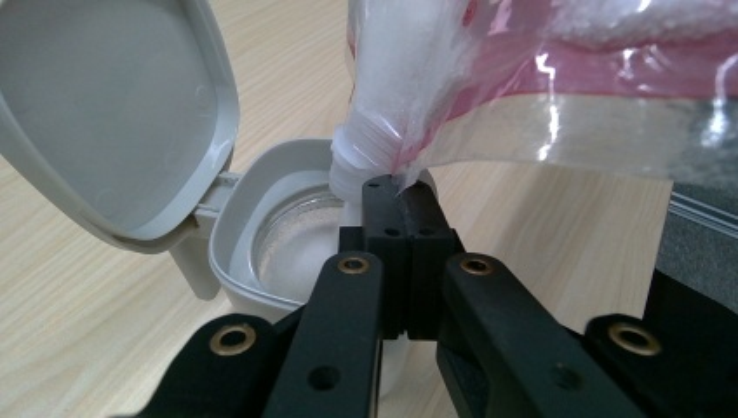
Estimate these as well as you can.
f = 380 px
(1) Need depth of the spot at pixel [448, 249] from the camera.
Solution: Depth: 0.085 m.
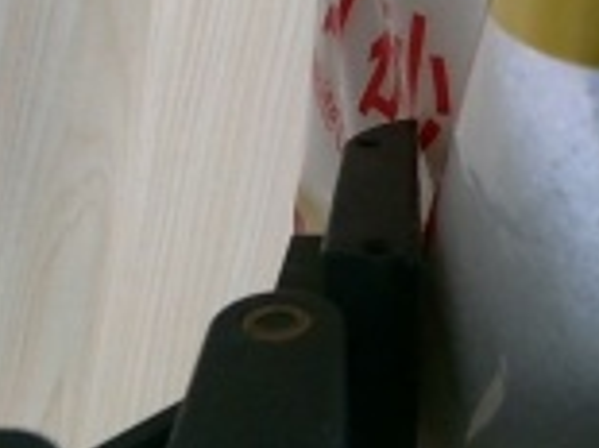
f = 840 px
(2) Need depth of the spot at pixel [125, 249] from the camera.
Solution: Depth: 0.338 m.
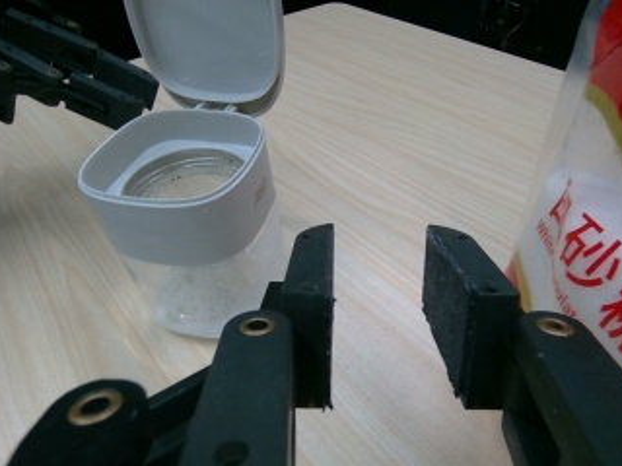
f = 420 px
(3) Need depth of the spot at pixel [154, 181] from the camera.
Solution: Depth: 0.220 m.
